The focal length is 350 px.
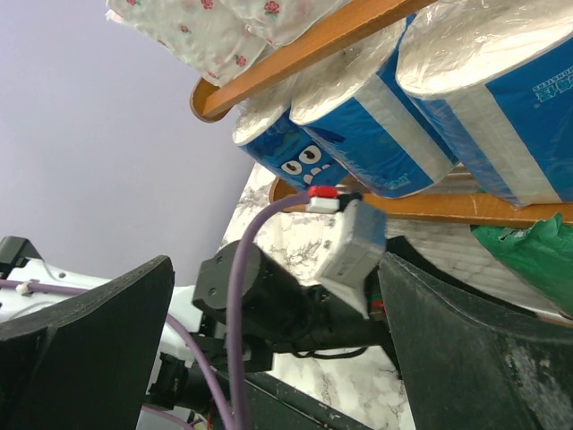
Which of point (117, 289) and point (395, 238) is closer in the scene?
point (117, 289)

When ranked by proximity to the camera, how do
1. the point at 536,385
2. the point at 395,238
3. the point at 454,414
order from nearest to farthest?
the point at 536,385 < the point at 454,414 < the point at 395,238

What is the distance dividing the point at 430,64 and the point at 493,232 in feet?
0.384

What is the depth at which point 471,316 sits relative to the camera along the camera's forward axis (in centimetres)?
7.9

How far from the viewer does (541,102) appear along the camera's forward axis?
14.0 centimetres

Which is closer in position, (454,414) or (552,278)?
(454,414)

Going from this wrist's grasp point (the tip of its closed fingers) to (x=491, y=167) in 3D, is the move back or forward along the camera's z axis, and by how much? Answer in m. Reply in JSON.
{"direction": "forward", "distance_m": 0.032}

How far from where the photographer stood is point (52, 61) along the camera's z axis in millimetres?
767

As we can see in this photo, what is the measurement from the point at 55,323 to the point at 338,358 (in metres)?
0.423

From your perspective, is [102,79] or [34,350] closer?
[34,350]

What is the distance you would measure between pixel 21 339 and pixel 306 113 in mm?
213

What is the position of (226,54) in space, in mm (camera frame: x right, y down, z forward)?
(-52, -135, 290)

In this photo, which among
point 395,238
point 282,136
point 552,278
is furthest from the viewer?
point 282,136

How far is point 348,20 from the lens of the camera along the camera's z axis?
7.25 inches

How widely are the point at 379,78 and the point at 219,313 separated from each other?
19.0 centimetres

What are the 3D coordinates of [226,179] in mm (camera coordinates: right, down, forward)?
(-177, -106, 1004)

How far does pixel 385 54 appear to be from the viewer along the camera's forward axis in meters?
0.208

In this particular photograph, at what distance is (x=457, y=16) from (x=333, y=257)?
13.7cm

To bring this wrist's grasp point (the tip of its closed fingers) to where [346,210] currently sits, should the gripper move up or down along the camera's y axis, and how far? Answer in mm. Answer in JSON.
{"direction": "up", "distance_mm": 24}

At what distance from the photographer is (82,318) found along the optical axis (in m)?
0.085

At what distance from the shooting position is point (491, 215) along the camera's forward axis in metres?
0.217

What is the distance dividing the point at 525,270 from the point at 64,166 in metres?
0.860

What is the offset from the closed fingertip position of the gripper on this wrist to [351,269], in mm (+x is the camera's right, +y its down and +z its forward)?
(44, 12, 63)

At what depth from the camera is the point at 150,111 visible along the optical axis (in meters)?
0.889

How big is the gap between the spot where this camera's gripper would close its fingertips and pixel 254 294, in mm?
100

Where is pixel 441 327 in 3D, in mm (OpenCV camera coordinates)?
(38, 27, 86)

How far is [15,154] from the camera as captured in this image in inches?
28.18
